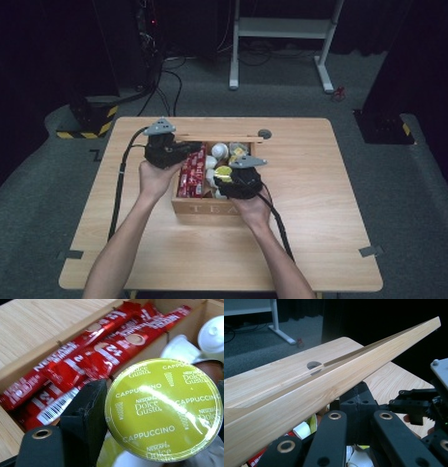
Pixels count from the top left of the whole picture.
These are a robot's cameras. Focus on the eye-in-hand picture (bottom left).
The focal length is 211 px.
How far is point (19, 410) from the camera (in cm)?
17.7
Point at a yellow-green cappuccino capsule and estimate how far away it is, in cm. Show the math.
Location: (163, 407)
Opposite edges: (104, 410), (223, 410)
Size in the image = 223 − 104 = 119 px
Physical size ≈ 4.7 cm
Depth = focal length × physical size / size in the image = 211 × 4.7 / 119 = 8.3 cm
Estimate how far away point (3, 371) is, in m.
0.17
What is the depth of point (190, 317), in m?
0.21
